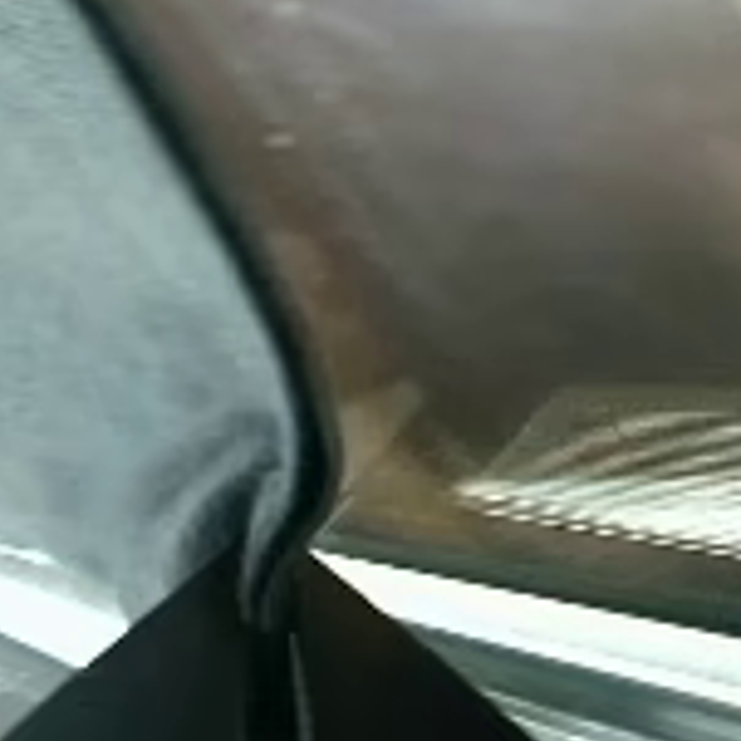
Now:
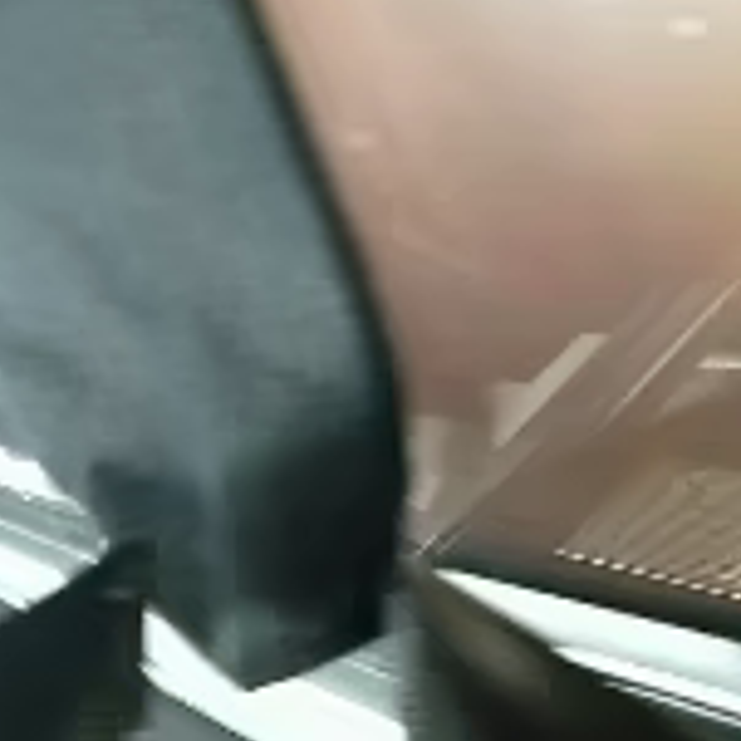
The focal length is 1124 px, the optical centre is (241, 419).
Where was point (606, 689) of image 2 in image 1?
on the gripper
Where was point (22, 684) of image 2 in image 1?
on the gripper
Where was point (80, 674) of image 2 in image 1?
on the gripper
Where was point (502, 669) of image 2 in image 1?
on the gripper
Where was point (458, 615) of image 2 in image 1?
on the gripper
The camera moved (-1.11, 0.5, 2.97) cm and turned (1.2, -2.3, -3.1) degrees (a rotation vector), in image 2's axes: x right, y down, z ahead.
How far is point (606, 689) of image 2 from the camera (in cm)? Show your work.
Match in image 1: it moves with the camera, so can't triangulate
Depth ≈ 11.6 cm
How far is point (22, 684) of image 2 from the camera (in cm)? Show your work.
Match in image 1: it moves with the camera, so can't triangulate
Depth ≈ 11.4 cm
